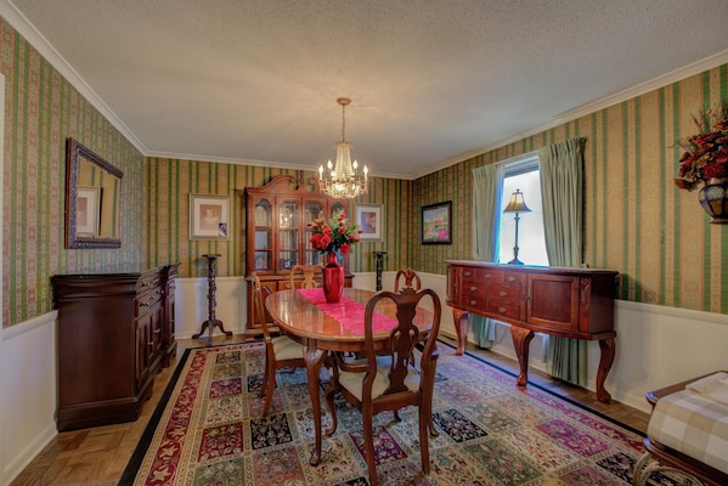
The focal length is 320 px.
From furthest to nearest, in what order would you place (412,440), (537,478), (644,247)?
(644,247), (412,440), (537,478)

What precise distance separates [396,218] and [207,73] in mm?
3664

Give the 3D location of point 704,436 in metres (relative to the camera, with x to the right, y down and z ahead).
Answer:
(1.38, 0.79, 1.27)

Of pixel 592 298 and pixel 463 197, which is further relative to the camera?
pixel 463 197

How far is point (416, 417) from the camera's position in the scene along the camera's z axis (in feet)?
7.39

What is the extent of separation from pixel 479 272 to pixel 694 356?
159cm

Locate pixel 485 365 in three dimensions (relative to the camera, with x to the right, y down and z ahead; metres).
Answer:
(1.25, 1.25, 3.24)

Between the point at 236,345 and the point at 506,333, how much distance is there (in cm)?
317

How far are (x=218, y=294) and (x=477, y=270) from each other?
11.1 ft

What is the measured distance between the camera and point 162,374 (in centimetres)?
301

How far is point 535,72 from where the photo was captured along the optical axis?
2.17 m

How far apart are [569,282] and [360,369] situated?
5.68ft

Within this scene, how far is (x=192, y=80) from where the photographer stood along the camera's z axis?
7.55 ft

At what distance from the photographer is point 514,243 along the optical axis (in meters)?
3.55

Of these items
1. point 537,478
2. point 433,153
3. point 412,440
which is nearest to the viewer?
point 537,478

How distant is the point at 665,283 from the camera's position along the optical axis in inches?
89.6

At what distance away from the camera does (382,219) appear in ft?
17.4

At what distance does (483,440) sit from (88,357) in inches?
105

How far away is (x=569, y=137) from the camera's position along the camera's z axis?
2923 mm

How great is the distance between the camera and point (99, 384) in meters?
2.16

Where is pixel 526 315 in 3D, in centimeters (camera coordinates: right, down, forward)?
(138, 62, 269)

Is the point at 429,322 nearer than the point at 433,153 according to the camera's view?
Yes

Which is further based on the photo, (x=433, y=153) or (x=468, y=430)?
(x=433, y=153)
